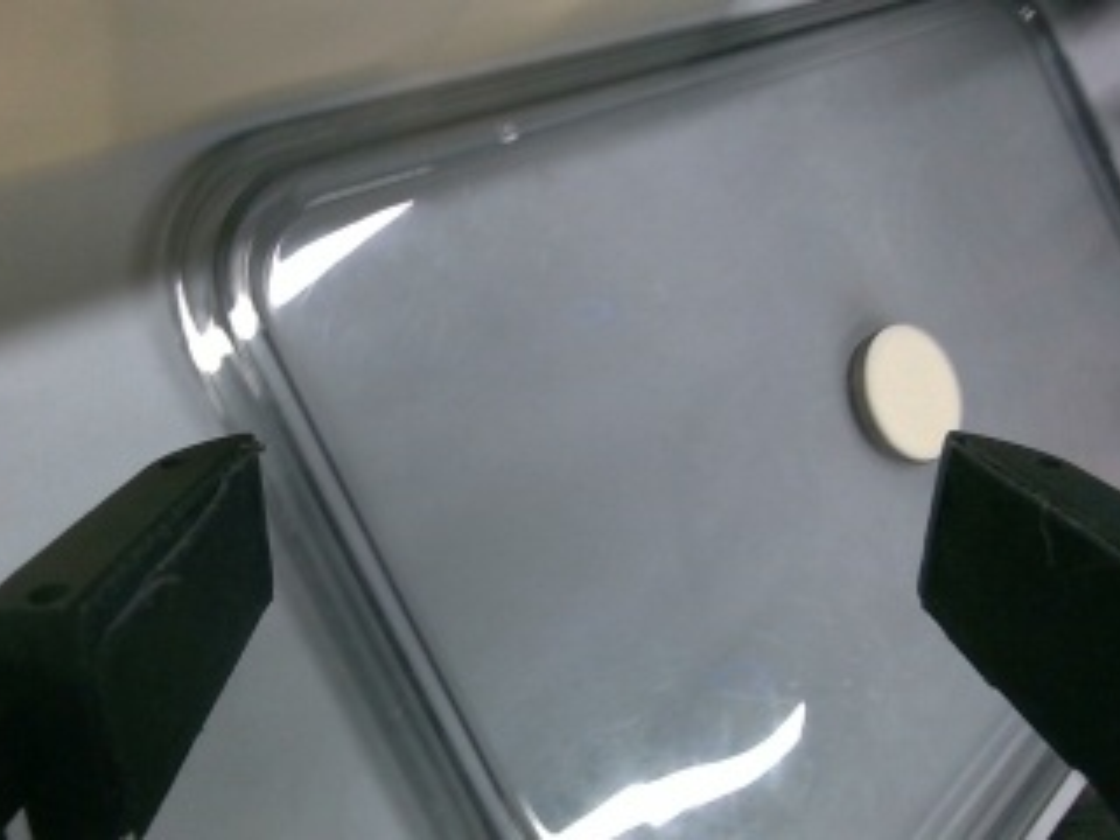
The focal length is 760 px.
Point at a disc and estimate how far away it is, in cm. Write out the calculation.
Position in the image: (908, 390)
Endpoints: (883, 327), (928, 460)
Size in the image = √((928 − 883)² + (460 − 327)²) = 140 px
True size ≈ 3.5 cm
Distance from the camera = focal length × true size ÷ size in the image = 760 × 3.5 ÷ 140 = 19.0 cm
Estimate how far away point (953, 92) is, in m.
0.233
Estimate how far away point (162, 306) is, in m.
0.121
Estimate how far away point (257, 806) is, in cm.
11.4
